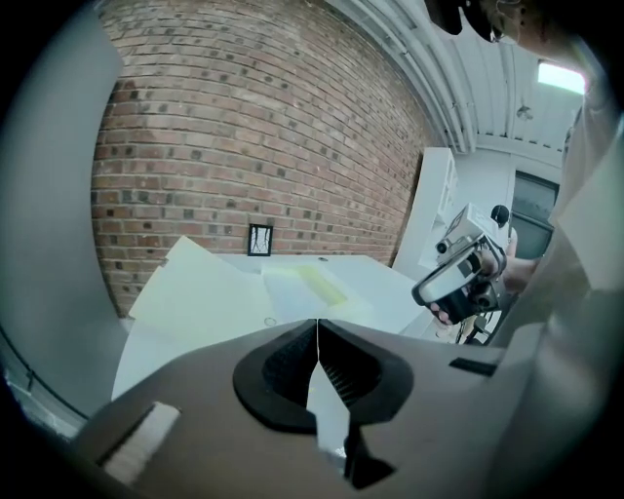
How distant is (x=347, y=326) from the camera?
9.7 cm

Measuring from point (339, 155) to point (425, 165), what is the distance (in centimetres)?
107.3

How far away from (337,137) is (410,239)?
116.0cm

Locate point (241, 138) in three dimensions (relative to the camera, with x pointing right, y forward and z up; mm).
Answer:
(-300, 485, 443)

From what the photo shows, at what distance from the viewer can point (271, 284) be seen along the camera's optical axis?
484 millimetres

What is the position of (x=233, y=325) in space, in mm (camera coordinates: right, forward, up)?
(-188, 292, -181)

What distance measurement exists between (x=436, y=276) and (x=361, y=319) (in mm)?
331

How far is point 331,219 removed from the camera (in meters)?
0.89

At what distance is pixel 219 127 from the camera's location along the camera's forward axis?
0.42 metres

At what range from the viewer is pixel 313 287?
1.712ft

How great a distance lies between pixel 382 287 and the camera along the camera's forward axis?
667 mm

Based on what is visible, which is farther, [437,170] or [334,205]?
[437,170]

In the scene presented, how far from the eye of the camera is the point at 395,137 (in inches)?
37.08

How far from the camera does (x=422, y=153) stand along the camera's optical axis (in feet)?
4.06

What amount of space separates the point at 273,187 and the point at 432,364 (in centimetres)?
71.9

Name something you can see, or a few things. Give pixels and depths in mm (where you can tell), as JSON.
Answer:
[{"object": "small black-framed plate", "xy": [260, 238], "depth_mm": 670}, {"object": "folder", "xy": [210, 293]}]

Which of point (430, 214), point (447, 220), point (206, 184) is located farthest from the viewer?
point (447, 220)

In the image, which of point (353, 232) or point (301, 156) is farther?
point (353, 232)
